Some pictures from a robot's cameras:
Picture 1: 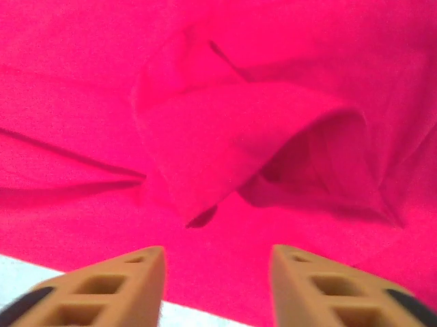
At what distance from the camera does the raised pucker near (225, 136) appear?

130 millimeters

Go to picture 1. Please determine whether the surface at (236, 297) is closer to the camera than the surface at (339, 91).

no

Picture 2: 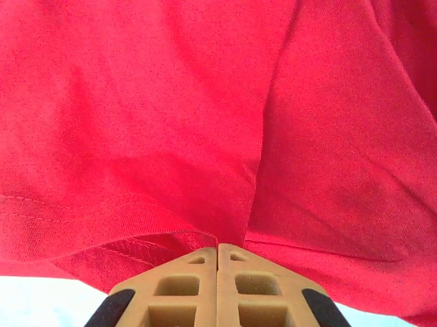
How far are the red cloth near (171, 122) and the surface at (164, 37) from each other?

36 millimeters

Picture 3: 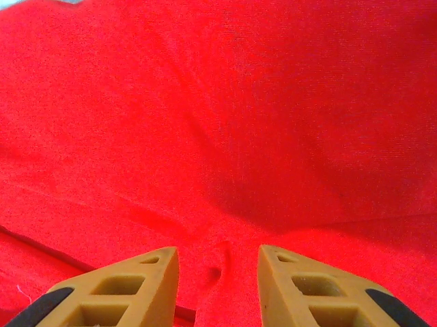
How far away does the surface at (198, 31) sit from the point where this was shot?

118 millimeters

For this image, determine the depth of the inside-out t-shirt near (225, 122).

122 millimeters

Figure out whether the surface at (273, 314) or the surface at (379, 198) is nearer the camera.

the surface at (273, 314)

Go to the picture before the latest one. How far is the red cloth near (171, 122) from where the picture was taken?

120 millimeters

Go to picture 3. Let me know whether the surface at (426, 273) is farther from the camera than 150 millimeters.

no

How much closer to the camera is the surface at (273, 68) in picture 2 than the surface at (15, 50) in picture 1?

91 millimeters

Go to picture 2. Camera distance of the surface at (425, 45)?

96 millimeters

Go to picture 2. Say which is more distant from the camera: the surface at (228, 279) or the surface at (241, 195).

the surface at (241, 195)

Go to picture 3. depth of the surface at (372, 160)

105 millimeters

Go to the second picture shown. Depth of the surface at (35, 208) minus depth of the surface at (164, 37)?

25 millimeters

